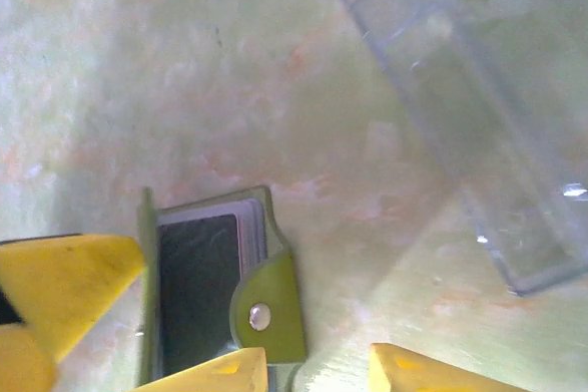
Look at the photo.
How much do the fingers need to go left or right to get in line with the card holder at (273, 322), in inches?

0.6 in to the left

In a straight line, how far is the dark card at (195, 277) from the fingertips, in inches?

4.7 in

From the fingertips, how far forward (along the gripper axis) is the card holder at (273, 322), in inches?

1.9 in

